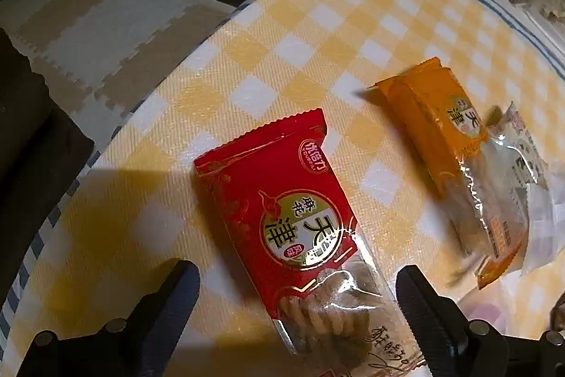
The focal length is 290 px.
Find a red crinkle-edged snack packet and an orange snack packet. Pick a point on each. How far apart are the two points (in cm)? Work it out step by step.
Red crinkle-edged snack packet: at (290, 222), depth ≈ 10.5 cm
Orange snack packet: at (426, 97), depth ≈ 13.5 cm
Gap in the image plane ≈ 9.0 cm
Depth gap = 13.5 - 10.5 = 3.0 cm
Distance = sqrt(gap in the image plane^2 + depth gap^2) = sqrt(9.0^2 + 3.0^2) = 9.5 cm
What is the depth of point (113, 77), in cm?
42.9
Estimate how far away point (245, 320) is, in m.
0.117
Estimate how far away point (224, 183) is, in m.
0.110
